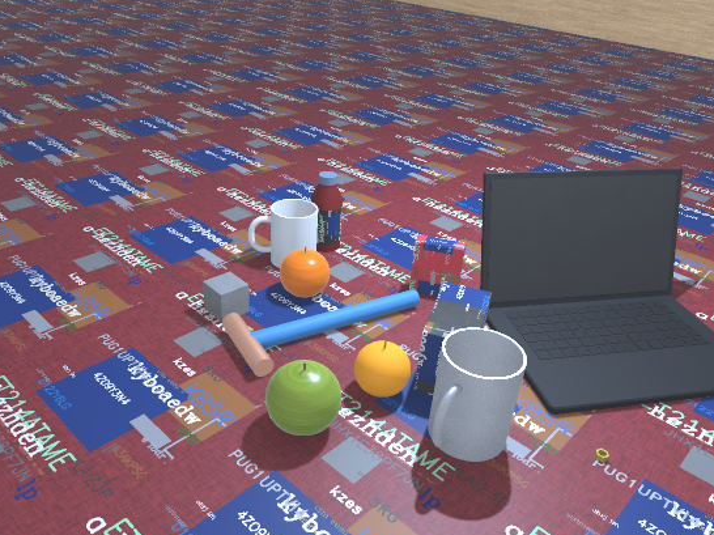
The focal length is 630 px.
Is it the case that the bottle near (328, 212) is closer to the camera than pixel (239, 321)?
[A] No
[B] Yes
[A] No
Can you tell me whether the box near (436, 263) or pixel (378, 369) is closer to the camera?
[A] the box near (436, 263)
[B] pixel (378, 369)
[B] pixel (378, 369)
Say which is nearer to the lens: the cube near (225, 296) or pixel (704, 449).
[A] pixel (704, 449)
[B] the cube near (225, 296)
[A] pixel (704, 449)
